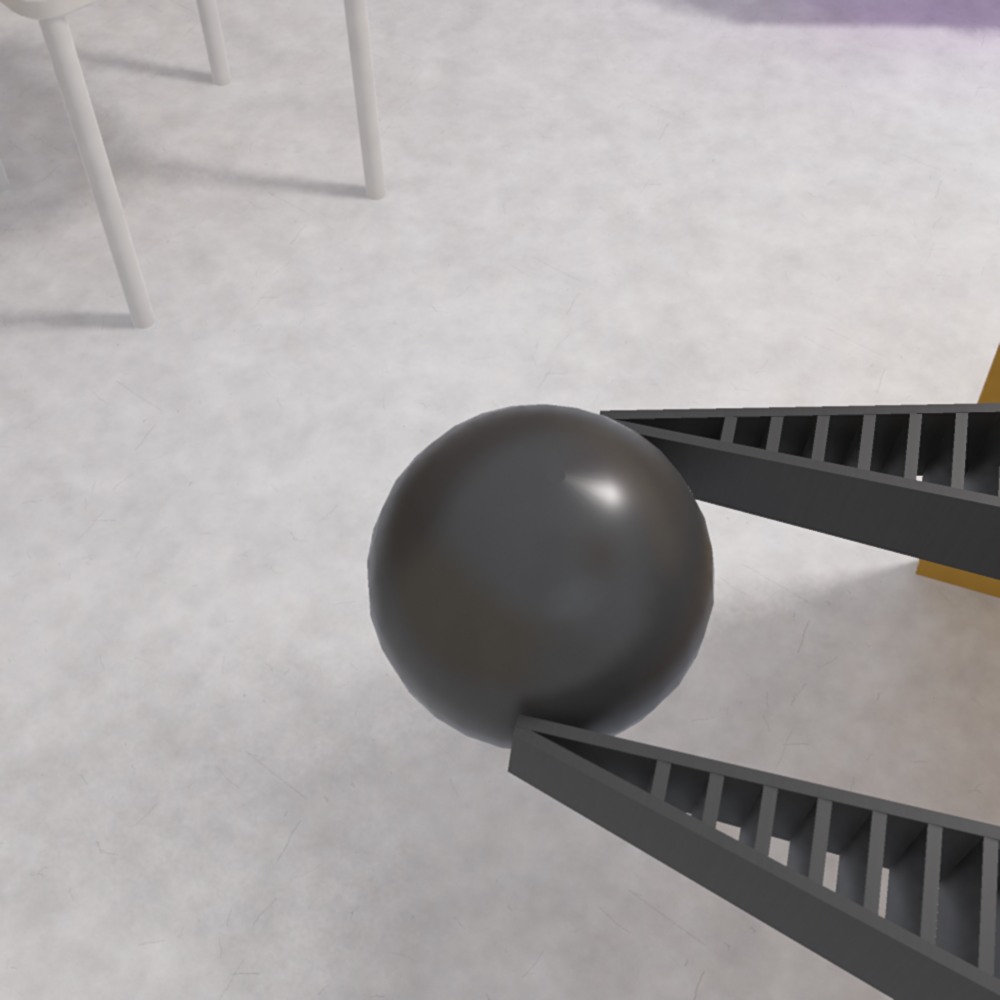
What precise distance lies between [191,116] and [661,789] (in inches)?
76.39

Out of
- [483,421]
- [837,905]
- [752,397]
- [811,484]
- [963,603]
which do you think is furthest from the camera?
[752,397]

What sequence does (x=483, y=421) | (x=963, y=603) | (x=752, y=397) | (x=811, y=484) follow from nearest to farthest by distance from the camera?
(x=483, y=421)
(x=811, y=484)
(x=963, y=603)
(x=752, y=397)

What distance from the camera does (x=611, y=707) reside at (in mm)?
237

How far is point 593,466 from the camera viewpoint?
0.234 m

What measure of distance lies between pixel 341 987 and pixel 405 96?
4.393 feet

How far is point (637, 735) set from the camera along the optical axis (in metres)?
1.322

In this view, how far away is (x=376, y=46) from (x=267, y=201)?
15.94 inches

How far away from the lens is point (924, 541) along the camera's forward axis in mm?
275

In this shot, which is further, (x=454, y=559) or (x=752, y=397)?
(x=752, y=397)

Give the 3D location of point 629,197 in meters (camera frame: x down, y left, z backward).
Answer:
(-0.419, -0.179, -1.857)

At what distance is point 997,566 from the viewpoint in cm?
27.5

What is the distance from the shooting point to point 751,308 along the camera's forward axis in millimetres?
1709

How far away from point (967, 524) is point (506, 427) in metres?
0.097

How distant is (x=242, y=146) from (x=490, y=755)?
1060 millimetres

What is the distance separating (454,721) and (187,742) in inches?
44.88

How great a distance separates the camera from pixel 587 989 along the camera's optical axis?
1164mm

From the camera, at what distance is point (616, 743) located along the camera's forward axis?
230mm

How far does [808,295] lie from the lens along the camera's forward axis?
1723mm

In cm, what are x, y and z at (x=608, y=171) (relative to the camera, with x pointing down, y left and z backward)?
(-46.5, -15.3, -189.4)

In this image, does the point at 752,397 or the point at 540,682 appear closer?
the point at 540,682

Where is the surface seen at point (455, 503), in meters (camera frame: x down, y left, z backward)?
(0.001, 0.008, -0.233)

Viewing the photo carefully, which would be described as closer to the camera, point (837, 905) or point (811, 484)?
point (837, 905)
